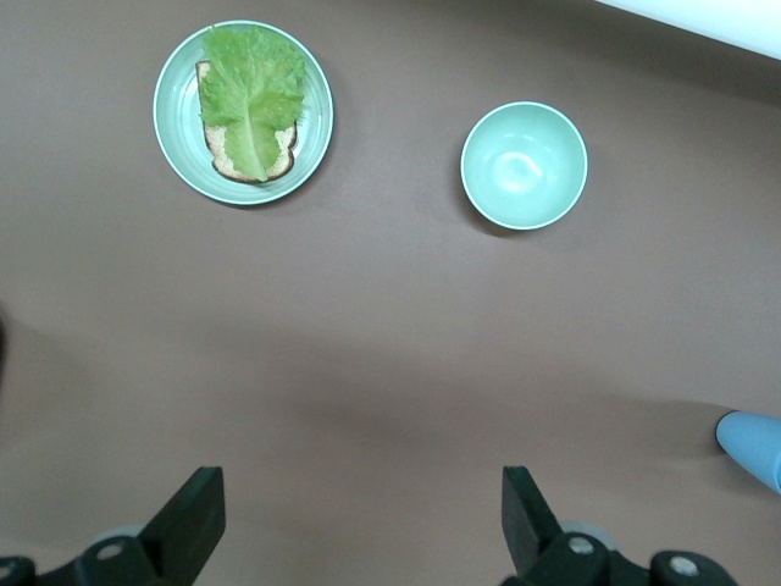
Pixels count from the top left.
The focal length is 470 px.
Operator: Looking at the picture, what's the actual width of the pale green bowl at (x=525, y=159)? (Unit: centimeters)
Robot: 13.4 centimeters
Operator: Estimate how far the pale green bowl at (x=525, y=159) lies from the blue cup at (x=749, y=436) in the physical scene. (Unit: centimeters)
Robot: 39.9 centimeters
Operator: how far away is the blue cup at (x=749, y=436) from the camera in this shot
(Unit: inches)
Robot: 20.6 inches
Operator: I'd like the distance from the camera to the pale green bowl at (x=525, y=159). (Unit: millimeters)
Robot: 535 millimeters
